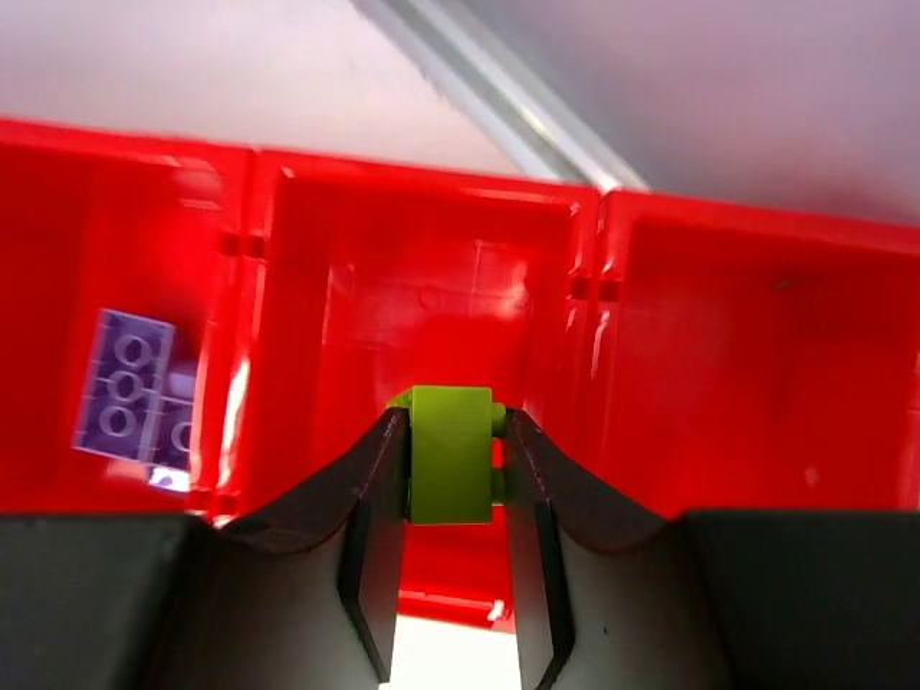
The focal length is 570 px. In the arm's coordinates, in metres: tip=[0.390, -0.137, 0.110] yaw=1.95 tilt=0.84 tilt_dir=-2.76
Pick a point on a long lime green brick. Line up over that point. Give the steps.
Long lime green brick: at (454, 420)
Spot straight below the gripper: (455, 421)
Error right in the image ~ 0.000 m
Error up in the image ~ 0.003 m
Image right, in the arm's axes = (cos(yaw), sin(yaw)) = (cos(1.95), sin(1.95)) = (-0.370, 0.929)
Image up, in the arm's axes = (-sin(yaw), cos(yaw)) = (-0.929, -0.370)
Move = error right * image right + error up * image up = 0.000 * (-0.370, 0.929) + 0.003 * (-0.929, -0.370) = (-0.003, -0.001) m
Target = tip + move = (0.390, -0.137) + (-0.003, -0.001) = (0.387, -0.138) m
Length of the move = sqrt((-0.003)**2 + (-0.001)**2) = 0.003 m
Lined up to begin with (within 0.02 m)? 0.003 < 0.02, so yes
